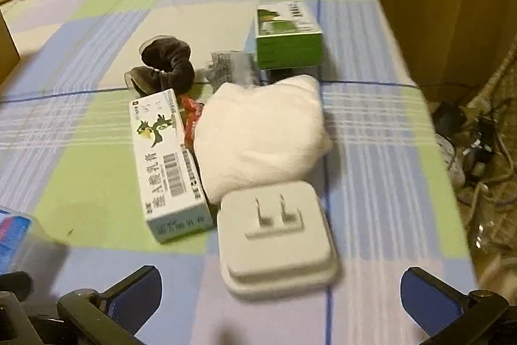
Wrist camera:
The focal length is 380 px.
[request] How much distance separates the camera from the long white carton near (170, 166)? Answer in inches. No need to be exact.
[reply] Somewhere near 10 in.
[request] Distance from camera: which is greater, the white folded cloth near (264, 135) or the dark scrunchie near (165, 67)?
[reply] The dark scrunchie, it's more distant.
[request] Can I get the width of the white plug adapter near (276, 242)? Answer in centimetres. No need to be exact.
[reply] My estimate is 6 cm.
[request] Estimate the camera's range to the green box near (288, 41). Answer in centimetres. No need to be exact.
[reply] The depth is 30 cm.
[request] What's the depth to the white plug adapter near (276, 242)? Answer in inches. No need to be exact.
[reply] 8 in.
